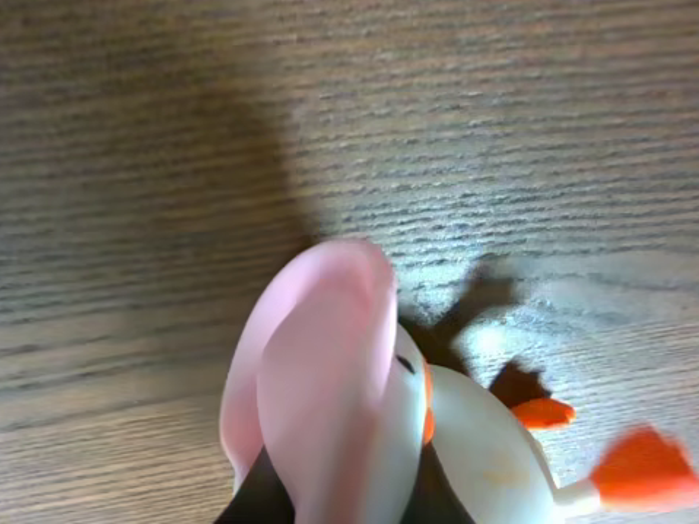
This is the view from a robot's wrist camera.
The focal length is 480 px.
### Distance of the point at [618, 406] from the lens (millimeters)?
Approx. 145 millimeters.

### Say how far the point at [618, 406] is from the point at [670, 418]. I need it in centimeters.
Approx. 2.2 centimeters.

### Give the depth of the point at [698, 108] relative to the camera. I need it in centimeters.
Approx. 10.6 centimeters.

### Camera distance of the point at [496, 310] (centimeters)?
Approx. 11.8 centimeters.

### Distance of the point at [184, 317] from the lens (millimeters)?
Approx. 101 millimeters.

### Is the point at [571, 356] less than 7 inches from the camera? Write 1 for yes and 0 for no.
1

